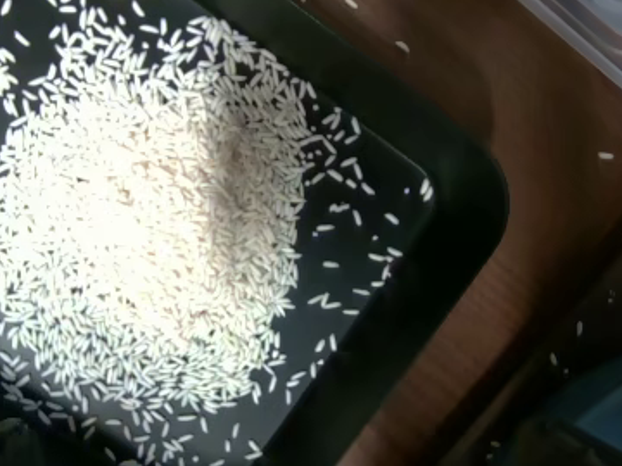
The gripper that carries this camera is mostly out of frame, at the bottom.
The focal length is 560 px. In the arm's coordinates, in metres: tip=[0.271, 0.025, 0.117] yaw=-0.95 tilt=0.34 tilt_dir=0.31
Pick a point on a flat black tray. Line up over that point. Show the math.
Flat black tray: at (451, 249)
Going straight down, the gripper lands at: (238, 295)
Error right in the image ≈ 0.080 m
Error up in the image ≈ 0.019 m
Image right, in the arm's axes = (cos(yaw), sin(yaw)) = (cos(-0.95), sin(-0.95)) = (0.582, -0.813)
Image up, in the arm's axes = (-sin(yaw), cos(yaw)) = (0.813, 0.582)
Move = error right · image right + error up · image up = 0.080 · (0.582, -0.813) + 0.019 · (0.813, 0.582) = (0.062, -0.054) m
Goal = tip + move = (0.271, 0.025) + (0.062, -0.054) = (0.333, -0.029) m
Distance to move = √(0.062² + (-0.054)²) = 0.082 m
Lined up before the move (within 0.02 m)? 0.082 ≥ 0.02, so no
